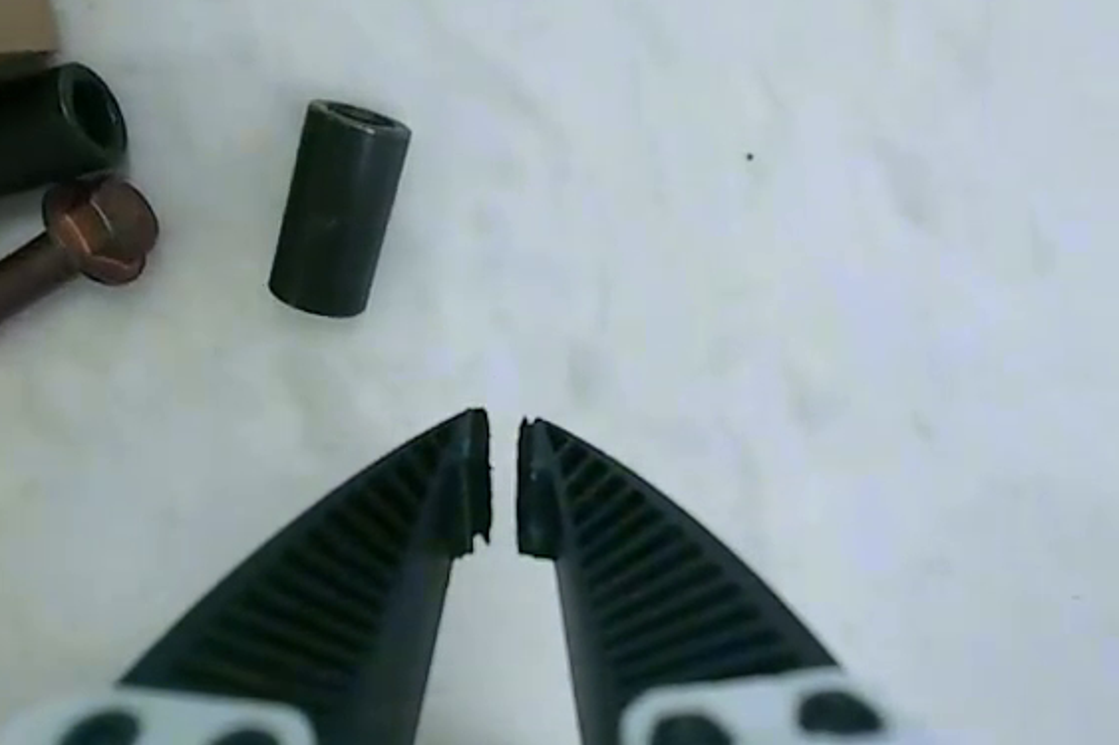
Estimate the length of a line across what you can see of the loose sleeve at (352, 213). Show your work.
Actual size: about 1.7 cm
Opposite edges: (289, 198), (389, 223)
Size in pixels = sqrt((389 - 289)^2 + (223 - 198)^2) = 103 px
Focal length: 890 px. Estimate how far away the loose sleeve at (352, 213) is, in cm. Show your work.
Depth = focal length * actual size / size in pixels = 890 * 1.7 / 103 = 14.7 cm
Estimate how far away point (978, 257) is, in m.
0.162
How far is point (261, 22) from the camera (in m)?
0.154
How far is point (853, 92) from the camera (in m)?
0.153
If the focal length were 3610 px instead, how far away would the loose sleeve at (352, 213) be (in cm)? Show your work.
Depth = focal length * actual size / size in pixels = 3610 * 1.7 / 103 = 59.6 cm
